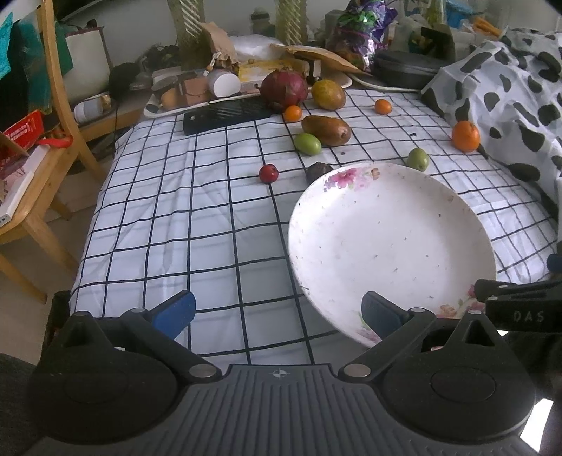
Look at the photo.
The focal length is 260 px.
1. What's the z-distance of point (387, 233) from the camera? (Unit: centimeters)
Estimated at 24.4 cm.
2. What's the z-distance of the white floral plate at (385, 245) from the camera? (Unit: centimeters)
Estimated at 23.6 cm.
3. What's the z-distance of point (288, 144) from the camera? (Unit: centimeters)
Estimated at 35.0 cm.
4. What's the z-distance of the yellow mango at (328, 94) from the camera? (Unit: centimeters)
Estimated at 37.8 cm.
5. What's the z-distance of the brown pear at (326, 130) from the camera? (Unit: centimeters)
Estimated at 31.7 cm.
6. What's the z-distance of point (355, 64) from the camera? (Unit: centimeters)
Estimated at 46.6 cm.
